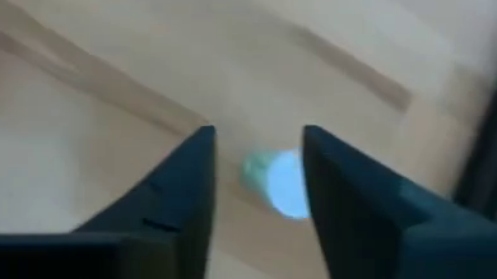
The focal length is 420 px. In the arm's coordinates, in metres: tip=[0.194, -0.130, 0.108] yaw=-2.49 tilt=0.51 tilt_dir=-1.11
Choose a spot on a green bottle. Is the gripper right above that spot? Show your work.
Green bottle: at (277, 184)
Where the gripper would land: (224, 147)
Offset right in the picture ≈ 0.018 m
Offset up in the picture ≈ -0.015 m
Picture right, in the arm's axes = (cos(yaw), sin(yaw)) = (cos(-2.49), sin(-2.49)) = (-0.795, -0.606)
Picture up, in the arm's axes = (-sin(yaw), cos(yaw)) = (0.606, -0.795)
Move = offset right × picture right + offset up × picture up = 0.018 × (-0.795, -0.606) + (-0.015) × (0.606, -0.795) = (-0.023, 0.001) m
Target = tip + move = (0.194, -0.130) + (-0.023, 0.001) = (0.171, -0.129) m
Length of the move = √((-0.023)² + 0.001²) = 0.023 m
Lined up (within 0.02 m)? 0.023 ≥ 0.02, so no
